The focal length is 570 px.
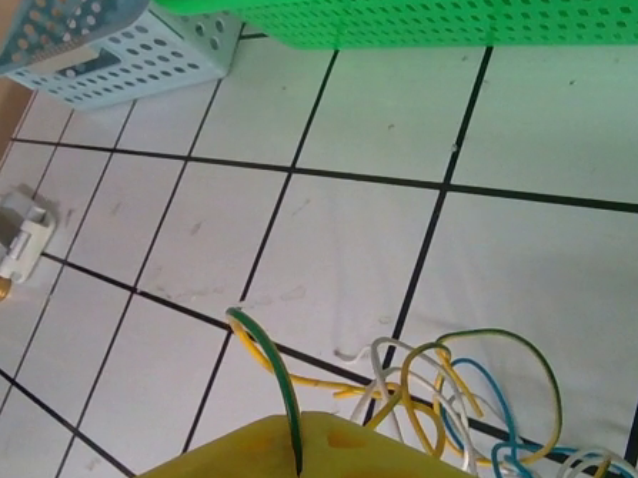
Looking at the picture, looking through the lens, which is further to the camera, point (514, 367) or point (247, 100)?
point (247, 100)

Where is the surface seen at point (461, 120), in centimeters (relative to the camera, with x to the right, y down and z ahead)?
(7.0, -5.9, 28.4)

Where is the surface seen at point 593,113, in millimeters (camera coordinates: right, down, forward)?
(118, -54, 249)

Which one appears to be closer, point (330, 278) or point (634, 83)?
point (634, 83)

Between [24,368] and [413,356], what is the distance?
32.6 cm

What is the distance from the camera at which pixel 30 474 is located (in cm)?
37.2

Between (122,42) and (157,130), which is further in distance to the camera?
(157,130)

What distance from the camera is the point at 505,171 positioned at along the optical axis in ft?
0.859

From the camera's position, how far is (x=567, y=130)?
0.253 metres

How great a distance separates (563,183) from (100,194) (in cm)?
34.5

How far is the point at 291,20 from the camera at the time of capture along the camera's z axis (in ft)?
1.003

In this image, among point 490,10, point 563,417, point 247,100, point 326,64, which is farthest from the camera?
point 247,100

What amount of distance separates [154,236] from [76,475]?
163 mm

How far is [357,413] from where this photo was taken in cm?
25.8

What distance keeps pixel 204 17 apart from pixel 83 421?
283 millimetres

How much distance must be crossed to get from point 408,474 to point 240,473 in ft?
0.070

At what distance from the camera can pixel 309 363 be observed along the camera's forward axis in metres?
0.283

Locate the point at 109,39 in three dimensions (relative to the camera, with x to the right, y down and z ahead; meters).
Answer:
(-0.140, -0.134, 0.367)

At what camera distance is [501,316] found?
0.788ft

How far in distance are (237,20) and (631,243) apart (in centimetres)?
30.5

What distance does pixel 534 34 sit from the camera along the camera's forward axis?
0.254m

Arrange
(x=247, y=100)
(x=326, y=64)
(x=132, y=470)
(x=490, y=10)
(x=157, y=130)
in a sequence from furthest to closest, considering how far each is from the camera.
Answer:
(x=157, y=130), (x=247, y=100), (x=326, y=64), (x=132, y=470), (x=490, y=10)

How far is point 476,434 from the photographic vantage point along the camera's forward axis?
0.751 feet
